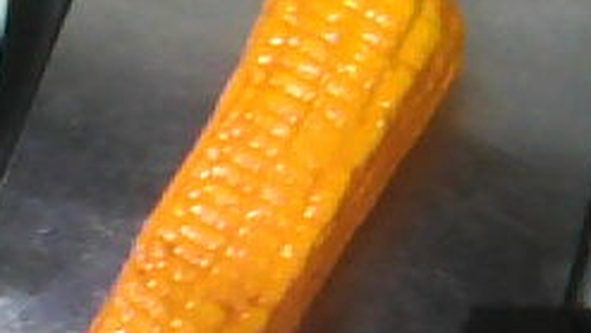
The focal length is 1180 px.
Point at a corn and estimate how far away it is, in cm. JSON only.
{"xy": [343, 75], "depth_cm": 24.3}
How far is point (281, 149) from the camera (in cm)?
24.3
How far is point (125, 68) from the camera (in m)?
0.301
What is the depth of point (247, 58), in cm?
25.5
